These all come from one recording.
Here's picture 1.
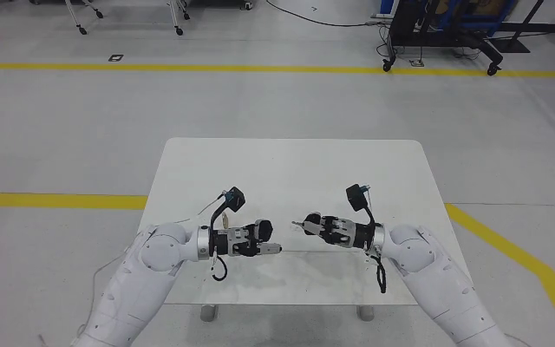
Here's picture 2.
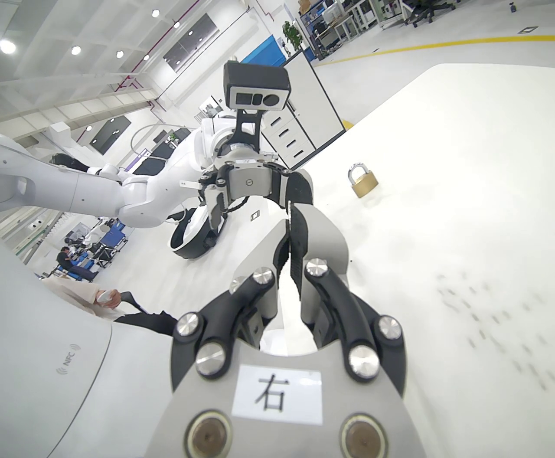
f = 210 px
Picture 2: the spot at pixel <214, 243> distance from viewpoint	97 in
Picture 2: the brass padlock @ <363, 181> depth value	14 in
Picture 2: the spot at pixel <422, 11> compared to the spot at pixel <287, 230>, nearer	The spot at pixel <287, 230>
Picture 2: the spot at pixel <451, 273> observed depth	8 in
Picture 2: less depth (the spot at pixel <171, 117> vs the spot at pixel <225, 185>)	The spot at pixel <225, 185>
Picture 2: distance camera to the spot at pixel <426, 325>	8 in
